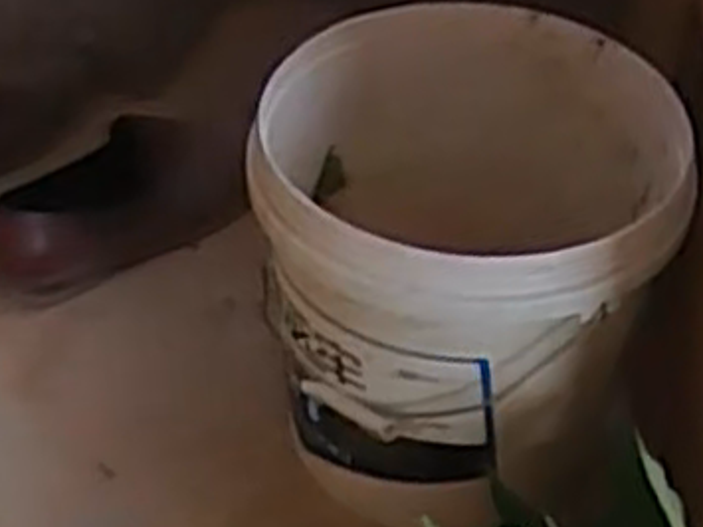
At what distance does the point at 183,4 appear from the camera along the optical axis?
1.262 m

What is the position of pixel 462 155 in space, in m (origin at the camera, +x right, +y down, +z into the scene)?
(0.076, -0.074, 0.963)

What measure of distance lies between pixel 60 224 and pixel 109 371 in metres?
0.117

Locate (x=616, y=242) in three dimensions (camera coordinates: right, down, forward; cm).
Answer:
(13.9, -1.1, 73.7)

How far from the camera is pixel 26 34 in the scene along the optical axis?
1222mm

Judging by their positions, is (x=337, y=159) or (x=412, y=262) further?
(x=337, y=159)

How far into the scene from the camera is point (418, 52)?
36.23 inches

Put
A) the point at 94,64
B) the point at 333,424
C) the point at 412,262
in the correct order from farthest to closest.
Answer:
the point at 94,64 → the point at 333,424 → the point at 412,262

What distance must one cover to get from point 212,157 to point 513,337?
419mm

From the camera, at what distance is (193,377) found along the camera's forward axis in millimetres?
1031

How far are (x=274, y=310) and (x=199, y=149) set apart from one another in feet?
0.922

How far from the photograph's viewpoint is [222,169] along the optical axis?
111.9cm

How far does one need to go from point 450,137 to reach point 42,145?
0.360 m

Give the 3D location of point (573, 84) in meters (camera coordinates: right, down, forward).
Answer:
(0.144, -0.116, 0.912)

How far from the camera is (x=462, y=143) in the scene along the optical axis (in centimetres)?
95.9

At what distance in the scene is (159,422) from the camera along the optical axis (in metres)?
0.990

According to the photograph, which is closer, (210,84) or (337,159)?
(337,159)

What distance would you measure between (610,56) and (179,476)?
403 mm

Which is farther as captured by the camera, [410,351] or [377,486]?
[377,486]

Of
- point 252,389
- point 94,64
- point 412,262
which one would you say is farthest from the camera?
point 94,64

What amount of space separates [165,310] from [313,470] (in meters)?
0.213

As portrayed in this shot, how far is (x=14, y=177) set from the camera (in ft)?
3.622

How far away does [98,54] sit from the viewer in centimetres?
122.6
